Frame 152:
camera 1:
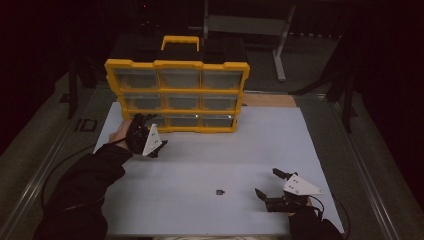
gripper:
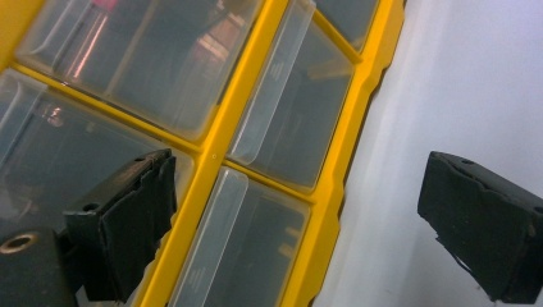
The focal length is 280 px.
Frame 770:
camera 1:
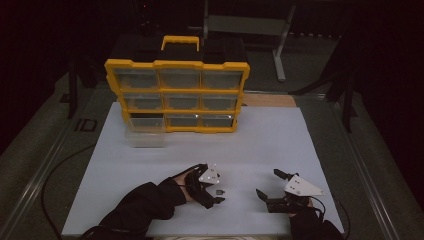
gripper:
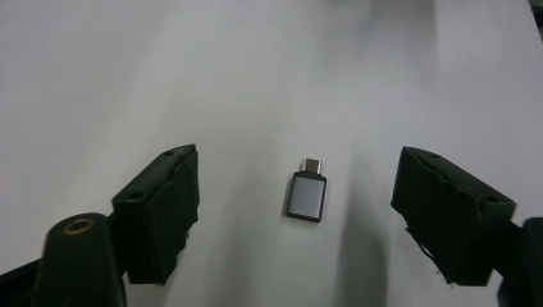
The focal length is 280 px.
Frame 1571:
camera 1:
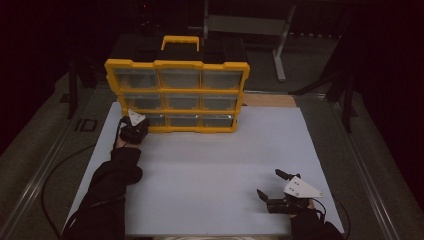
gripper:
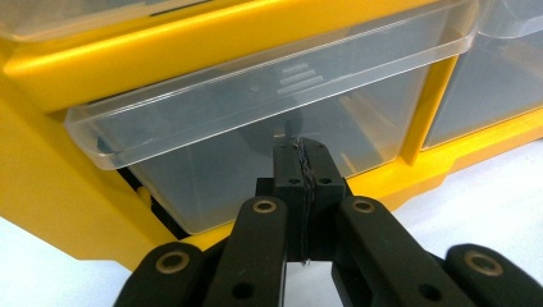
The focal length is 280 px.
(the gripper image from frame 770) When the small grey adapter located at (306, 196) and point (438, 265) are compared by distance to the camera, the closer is point (438, 265).
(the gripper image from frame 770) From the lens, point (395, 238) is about 11 centimetres away.
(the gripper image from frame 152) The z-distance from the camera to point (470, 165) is 8 centimetres.
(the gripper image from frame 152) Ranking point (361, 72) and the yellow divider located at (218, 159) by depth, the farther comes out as point (361, 72).
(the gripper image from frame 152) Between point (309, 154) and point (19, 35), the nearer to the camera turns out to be point (19, 35).
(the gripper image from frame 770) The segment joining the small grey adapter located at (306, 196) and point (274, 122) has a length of 4 centimetres.
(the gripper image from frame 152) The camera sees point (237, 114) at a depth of 16 centimetres.
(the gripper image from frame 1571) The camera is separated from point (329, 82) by 8 centimetres.
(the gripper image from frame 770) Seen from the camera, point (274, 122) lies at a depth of 14 centimetres.
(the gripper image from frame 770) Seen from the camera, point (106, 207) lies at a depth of 12 centimetres.
